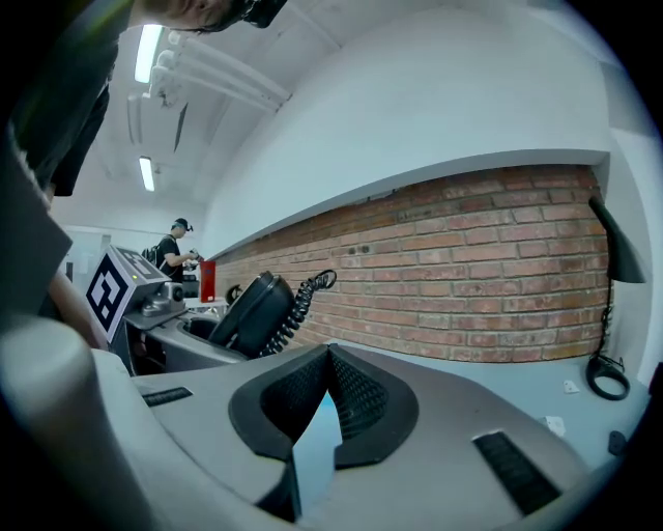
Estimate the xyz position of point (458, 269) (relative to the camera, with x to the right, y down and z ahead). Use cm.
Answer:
(42.9, 1.5, 45.0)

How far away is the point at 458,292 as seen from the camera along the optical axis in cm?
44.5

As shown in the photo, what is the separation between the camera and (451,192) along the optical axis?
463mm

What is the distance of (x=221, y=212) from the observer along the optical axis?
2.07m

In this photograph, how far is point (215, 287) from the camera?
250.1cm

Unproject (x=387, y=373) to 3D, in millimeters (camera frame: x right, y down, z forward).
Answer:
(28, 55, 67)

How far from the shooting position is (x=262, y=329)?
0.409 feet

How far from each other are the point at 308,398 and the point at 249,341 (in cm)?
7.4

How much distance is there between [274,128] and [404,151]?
4.689 feet

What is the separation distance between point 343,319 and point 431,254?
486 mm

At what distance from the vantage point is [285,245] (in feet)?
3.52

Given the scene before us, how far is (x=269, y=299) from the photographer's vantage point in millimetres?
129

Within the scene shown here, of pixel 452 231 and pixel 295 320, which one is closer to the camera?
pixel 295 320

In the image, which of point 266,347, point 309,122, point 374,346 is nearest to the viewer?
point 266,347

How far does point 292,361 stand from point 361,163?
0.68 m

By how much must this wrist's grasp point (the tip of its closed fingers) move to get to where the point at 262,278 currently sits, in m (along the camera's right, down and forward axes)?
(-0.055, -0.041, 0.026)

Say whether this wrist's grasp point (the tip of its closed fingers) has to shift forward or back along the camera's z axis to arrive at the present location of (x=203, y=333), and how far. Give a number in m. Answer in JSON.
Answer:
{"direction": "forward", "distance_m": 0.039}

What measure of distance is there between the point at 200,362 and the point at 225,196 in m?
2.72

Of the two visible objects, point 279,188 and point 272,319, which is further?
point 279,188

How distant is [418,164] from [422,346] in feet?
2.10

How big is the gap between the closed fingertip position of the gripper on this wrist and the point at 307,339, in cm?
88.9

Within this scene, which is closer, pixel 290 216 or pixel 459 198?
pixel 459 198

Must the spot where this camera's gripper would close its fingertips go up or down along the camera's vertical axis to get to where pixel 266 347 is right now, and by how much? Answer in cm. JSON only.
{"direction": "down", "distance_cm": 2.2}

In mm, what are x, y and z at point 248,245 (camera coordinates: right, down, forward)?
(-884, -205, 1520)

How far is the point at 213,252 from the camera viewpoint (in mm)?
2161

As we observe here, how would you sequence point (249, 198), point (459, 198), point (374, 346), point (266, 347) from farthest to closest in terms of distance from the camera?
point (249, 198), point (374, 346), point (459, 198), point (266, 347)

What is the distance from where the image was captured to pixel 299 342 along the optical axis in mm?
927
